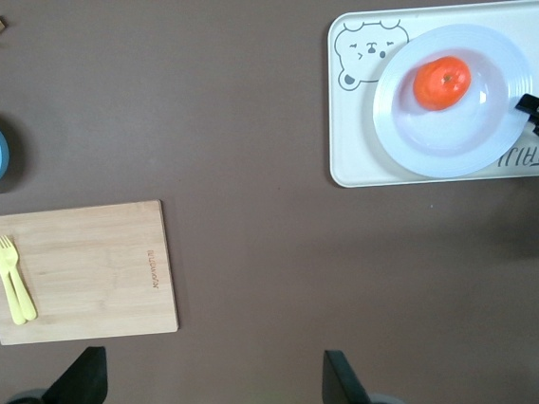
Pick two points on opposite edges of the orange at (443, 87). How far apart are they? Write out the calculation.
True size ≈ 7.2 cm
Opposite edges: (433, 61), (451, 106)
Apparent size = sqrt((451 - 433)^2 + (106 - 61)^2) = 48 px
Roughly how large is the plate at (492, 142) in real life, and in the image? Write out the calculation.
True size ≈ 23.4 cm
Opposite edges: (452, 25), (452, 176)
Apparent size = 176 - 25 = 151 px
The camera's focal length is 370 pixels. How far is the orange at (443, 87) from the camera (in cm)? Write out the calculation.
Depth = focal length * true size / apparent size = 370 * 7.2 / 48 = 55.5 cm
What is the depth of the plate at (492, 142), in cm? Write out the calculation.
Depth = focal length * true size / apparent size = 370 * 23.4 / 151 = 57.3 cm
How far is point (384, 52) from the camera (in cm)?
57.4
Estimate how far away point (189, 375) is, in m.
0.695
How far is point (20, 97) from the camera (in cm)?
59.3
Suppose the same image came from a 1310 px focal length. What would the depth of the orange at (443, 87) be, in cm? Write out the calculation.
Depth = focal length * true size / apparent size = 1310 * 7.2 / 48 = 196.5 cm
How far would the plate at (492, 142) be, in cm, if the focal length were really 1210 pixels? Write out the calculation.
Depth = focal length * true size / apparent size = 1210 * 23.4 / 151 = 187.5 cm
